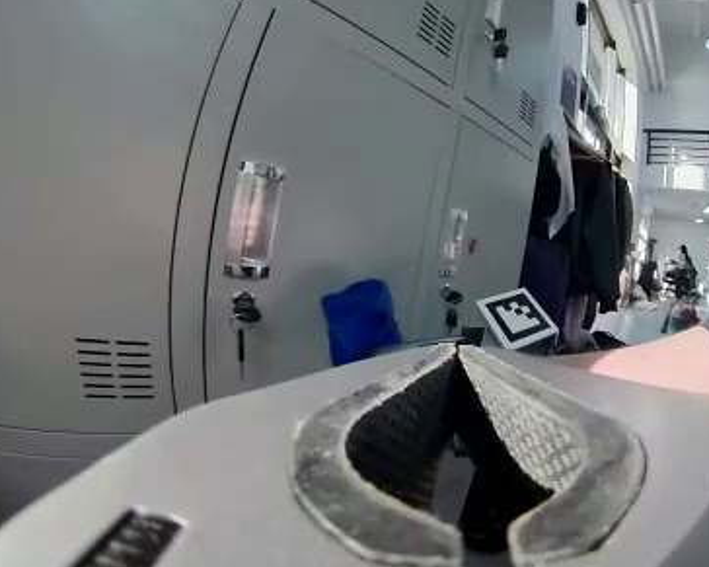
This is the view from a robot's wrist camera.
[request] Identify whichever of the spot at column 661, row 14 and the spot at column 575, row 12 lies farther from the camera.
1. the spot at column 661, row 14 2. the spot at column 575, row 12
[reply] 1. the spot at column 661, row 14
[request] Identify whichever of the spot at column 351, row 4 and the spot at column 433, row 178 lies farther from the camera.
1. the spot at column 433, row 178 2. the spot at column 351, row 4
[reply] 1. the spot at column 433, row 178
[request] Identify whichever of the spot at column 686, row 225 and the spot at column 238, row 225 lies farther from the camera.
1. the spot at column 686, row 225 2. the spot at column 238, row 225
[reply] 1. the spot at column 686, row 225
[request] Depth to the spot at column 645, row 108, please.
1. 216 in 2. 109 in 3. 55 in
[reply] 2. 109 in
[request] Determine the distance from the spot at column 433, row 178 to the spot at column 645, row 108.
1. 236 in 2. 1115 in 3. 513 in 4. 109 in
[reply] 1. 236 in
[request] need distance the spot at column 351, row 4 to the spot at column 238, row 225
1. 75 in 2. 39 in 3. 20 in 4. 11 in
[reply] 4. 11 in
